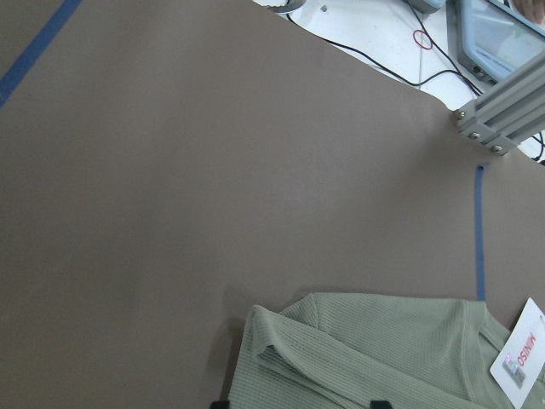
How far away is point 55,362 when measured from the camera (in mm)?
212

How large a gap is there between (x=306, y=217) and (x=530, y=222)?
0.300 meters

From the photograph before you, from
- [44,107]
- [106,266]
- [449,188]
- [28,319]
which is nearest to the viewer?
[28,319]

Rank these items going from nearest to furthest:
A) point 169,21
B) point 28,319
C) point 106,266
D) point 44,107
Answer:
point 28,319 < point 106,266 < point 44,107 < point 169,21

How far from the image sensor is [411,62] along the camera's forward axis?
2.149 ft

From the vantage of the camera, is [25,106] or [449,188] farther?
[449,188]

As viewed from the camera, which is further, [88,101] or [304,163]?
[304,163]

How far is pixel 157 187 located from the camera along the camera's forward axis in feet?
0.902

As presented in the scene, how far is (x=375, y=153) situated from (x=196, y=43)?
0.631 feet

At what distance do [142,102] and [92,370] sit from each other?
0.604 feet

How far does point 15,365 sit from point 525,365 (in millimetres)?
403

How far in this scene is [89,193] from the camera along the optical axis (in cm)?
25.3

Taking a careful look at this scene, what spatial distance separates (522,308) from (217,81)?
36.3cm

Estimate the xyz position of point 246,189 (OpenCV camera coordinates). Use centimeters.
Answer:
(-2.0, -1.3, 30.5)

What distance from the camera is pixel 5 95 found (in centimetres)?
25.3

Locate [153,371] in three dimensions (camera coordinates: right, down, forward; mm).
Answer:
(-69, 96, 230)

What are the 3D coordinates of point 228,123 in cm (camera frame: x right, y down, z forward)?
(-3.6, -6.7, 32.1)

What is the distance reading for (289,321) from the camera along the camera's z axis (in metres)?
0.278

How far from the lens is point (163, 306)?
24.6cm

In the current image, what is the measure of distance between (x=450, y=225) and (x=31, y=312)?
35.7cm

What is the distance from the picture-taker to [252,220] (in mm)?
297

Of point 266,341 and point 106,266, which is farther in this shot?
point 266,341

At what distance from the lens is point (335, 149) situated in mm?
362
